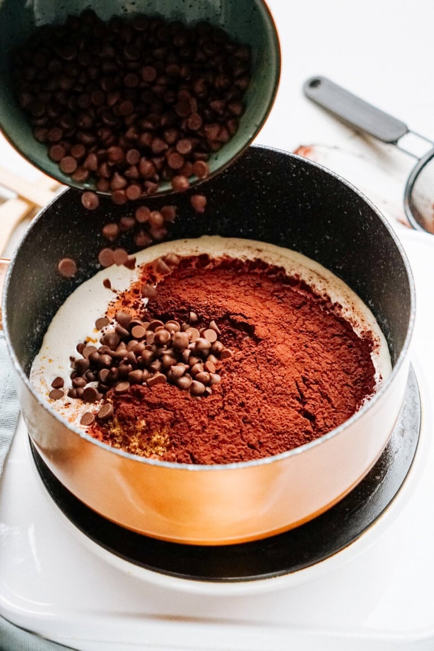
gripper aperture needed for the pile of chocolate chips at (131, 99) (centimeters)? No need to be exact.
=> Probably around 11 centimeters.
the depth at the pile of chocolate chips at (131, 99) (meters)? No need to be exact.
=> Approximately 0.47 meters.
